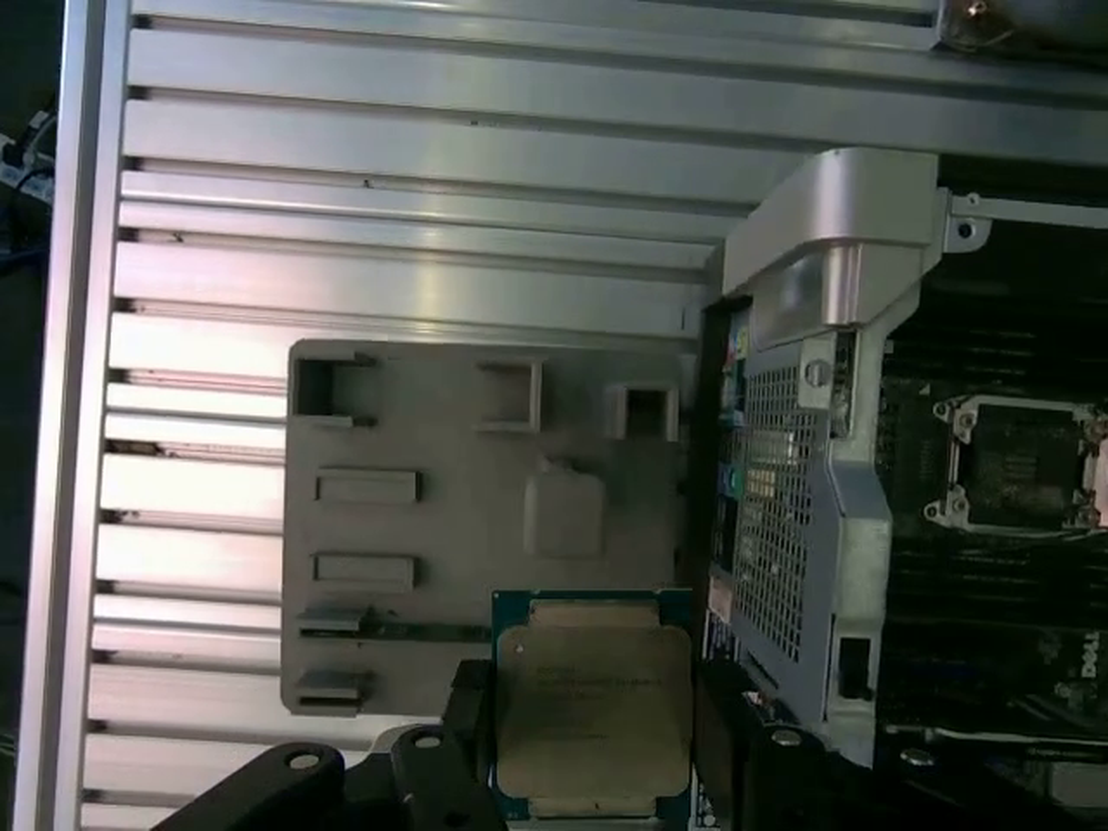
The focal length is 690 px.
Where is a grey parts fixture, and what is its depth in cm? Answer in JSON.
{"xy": [450, 520], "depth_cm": 37.9}
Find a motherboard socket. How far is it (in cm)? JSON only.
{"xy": [1022, 461], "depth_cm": 37.1}
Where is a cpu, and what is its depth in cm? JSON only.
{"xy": [594, 703], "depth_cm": 14.9}
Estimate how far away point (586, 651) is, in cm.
15.0
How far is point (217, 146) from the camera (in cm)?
38.1
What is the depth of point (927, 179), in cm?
21.8
